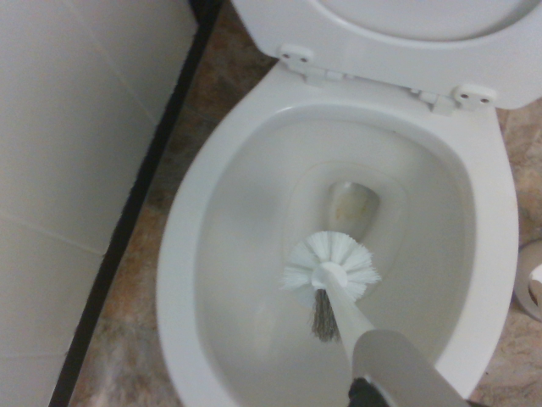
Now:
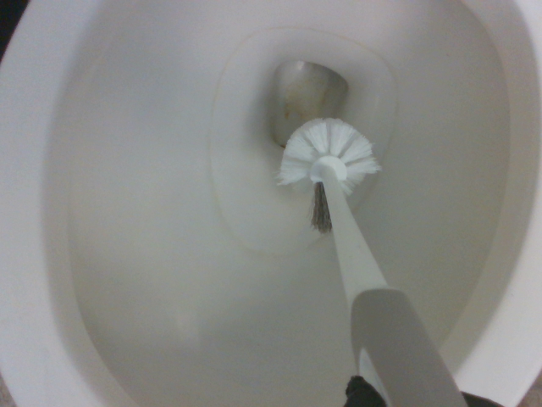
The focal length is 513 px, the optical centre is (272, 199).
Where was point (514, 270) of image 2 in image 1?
[461, 312]
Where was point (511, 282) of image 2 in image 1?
[459, 319]
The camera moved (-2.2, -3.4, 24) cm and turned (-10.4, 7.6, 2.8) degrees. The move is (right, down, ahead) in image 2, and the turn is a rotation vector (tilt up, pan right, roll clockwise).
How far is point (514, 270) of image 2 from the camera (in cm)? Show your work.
Same point in image 1: (461, 312)
Lens distortion: small
Corrected for the turn = (461, 312) rotated by (10.4, -7.6, -2.8) degrees = (386, 207)
Disparity in x = 386 - 514 = -128 px
Pixels from centre = 386 - 272 = 114 px
Depth = (focal length * move right - pixels from centre * move ahead) / disparity = (513 * (-2.2) - 114 * 24) / (-128) = (-1128.6 - 2736) / (-128) = -3864.6 / (-128) = 30.2 cm
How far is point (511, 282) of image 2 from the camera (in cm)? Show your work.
Same point in image 1: (459, 319)
Lens distortion: small
Corrected for the turn = (459, 319) rotated by (10.4, -7.6, -2.8) degrees = (385, 214)
Disparity in x = 385 - 511 = -126 px
Pixels from centre = 385 - 272 = 113 px
Depth = (focal length * move right - pixels from centre * move ahead) / disparity = (513 * (-2.2) - 113 * 24) / (-126) = (-1128.6 - 2712) / (-126) = -3840.6 / (-126) = 30.5 cm
